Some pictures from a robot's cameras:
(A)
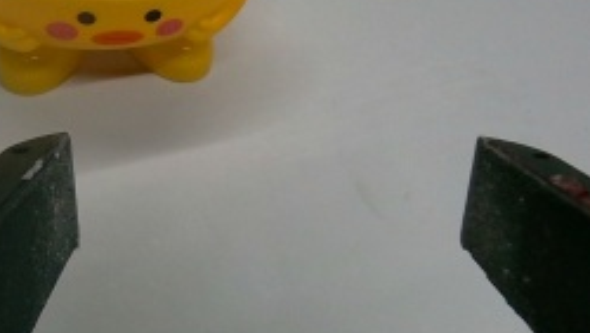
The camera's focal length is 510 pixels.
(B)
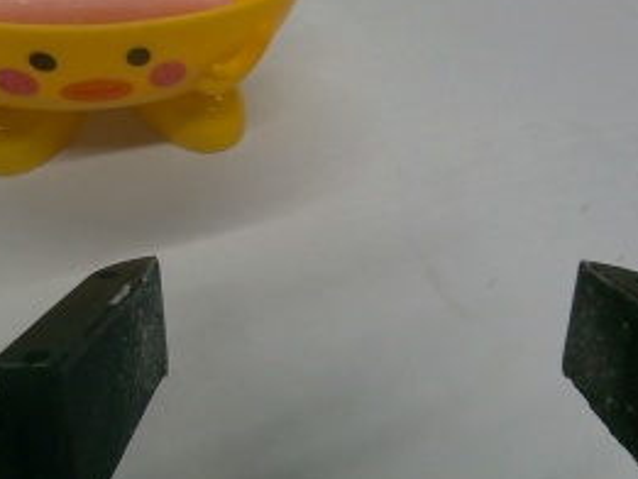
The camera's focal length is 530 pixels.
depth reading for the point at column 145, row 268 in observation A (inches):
6.5
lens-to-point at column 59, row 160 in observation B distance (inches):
6.6
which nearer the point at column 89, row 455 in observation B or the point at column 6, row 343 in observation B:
point at column 89, row 455 in observation B
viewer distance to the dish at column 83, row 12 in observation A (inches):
5.8
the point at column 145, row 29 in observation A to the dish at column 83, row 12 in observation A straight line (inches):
0.9
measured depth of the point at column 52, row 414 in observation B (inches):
2.4
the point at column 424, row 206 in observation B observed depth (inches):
7.1
